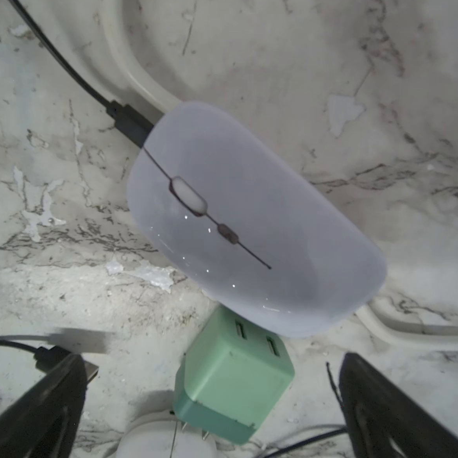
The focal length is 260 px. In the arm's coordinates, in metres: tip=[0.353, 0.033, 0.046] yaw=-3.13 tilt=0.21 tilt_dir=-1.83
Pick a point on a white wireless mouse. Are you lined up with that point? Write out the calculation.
White wireless mouse: at (251, 219)
Where the gripper would land: (205, 342)
Error right in the image ≈ 0.016 m
Error up in the image ≈ 0.051 m
Image right, in the arm's axes = (cos(yaw), sin(yaw)) = (cos(-3.13), sin(-3.13)) = (-1.000, -0.012)
Image up, in the arm's axes = (-sin(yaw), cos(yaw)) = (0.012, -1.000)
Move = error right × image right + error up × image up = 0.016 × (-1.000, -0.012) + 0.051 × (0.012, -1.000) = (-0.015, -0.051) m
New position = tip + move = (0.353, 0.033) + (-0.015, -0.051) = (0.338, -0.018) m
Distance to move = √((-0.015)² + (-0.051)²) = 0.053 m
Lined up (within 0.02 m)? 0.053 ≥ 0.02, so no
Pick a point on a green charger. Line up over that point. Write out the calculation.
Green charger: at (231, 390)
Where the gripper would land: (205, 342)
Error right in the image ≈ 0.011 m
Error up in the image ≈ -0.019 m
Image right, in the arm's axes = (cos(yaw), sin(yaw)) = (cos(-3.13), sin(-3.13)) = (-1.000, -0.012)
Image up, in the arm's axes = (-sin(yaw), cos(yaw)) = (0.012, -1.000)
Move = error right × image right + error up × image up = 0.011 × (-1.000, -0.012) + (-0.019) × (0.012, -1.000) = (-0.011, 0.019) m
New position = tip + move = (0.353, 0.033) + (-0.011, 0.019) = (0.342, 0.052) m
Distance to move = √((-0.011)² + 0.019²) = 0.022 m
Already lined up (within 0.02 m)? 0.022 ≥ 0.02, so no
